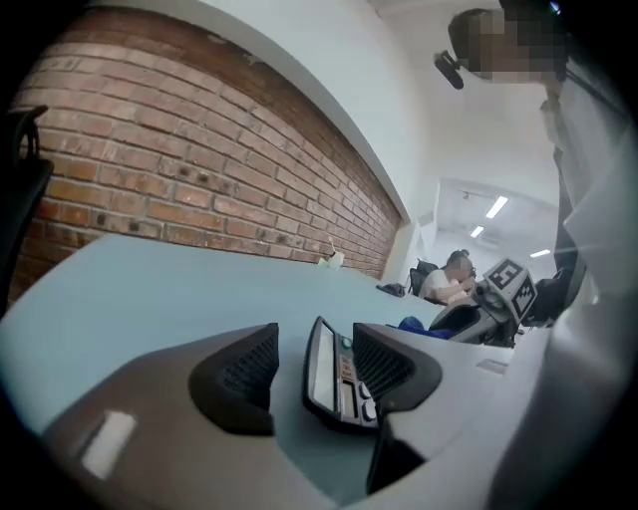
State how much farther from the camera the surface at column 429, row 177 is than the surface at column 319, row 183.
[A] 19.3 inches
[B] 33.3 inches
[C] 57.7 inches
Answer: B
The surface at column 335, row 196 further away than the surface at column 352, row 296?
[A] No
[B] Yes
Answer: B
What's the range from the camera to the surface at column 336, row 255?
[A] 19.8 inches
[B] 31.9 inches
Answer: B
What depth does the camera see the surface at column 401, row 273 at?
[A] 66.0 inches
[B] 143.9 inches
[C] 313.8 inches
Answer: A
